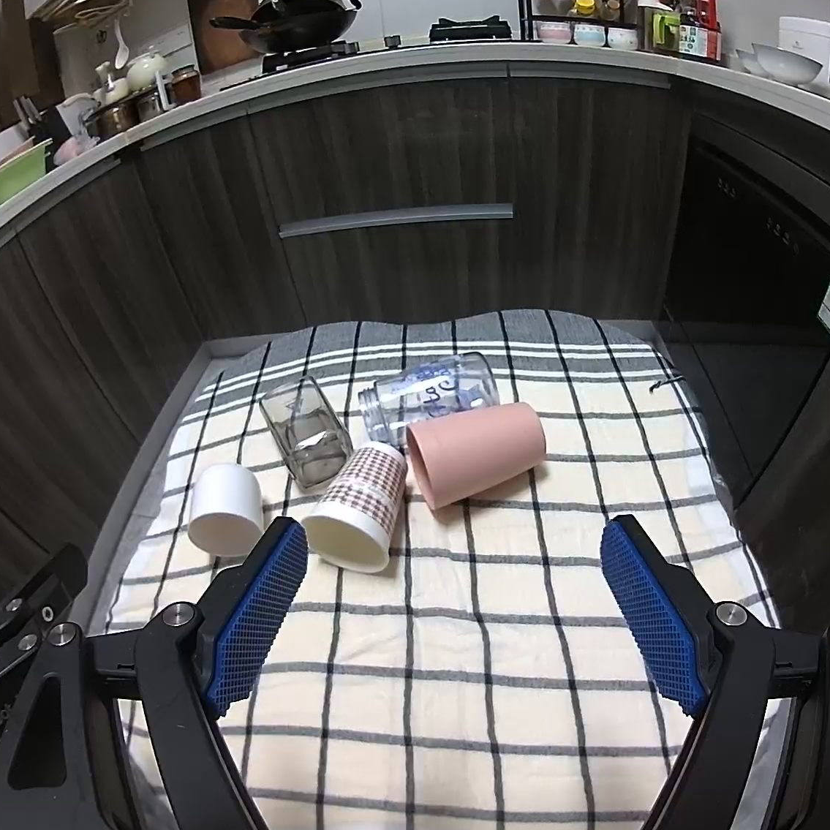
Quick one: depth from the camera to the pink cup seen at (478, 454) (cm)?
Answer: 35.8 cm.
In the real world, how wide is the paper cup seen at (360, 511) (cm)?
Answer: 6.1 cm.
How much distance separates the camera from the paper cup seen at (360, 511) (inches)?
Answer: 12.5 in.
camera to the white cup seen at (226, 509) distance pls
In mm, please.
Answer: 322 mm.
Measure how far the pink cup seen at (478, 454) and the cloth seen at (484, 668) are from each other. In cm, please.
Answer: 16.8 cm.
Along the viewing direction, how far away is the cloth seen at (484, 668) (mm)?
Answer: 285 mm.
